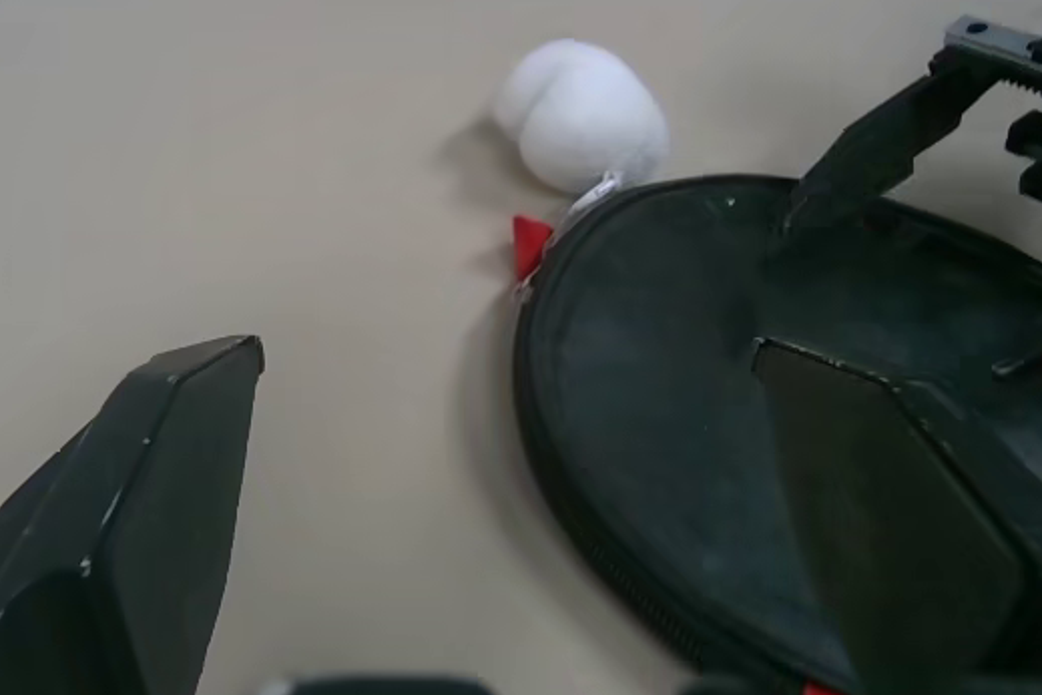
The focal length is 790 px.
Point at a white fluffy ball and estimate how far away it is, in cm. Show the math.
Location: (587, 121)
Endpoints: (522, 61), (640, 179)
Size in pixels = sqrt((640 - 522)^2 + (179 - 61)^2) = 167 px
True size ≈ 6.0 cm
Distance from the camera = focal length * true size / size in pixels = 790 * 6.0 / 167 = 28.4 cm
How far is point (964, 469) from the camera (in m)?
0.066
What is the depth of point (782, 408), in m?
0.098
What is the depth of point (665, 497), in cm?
19.0
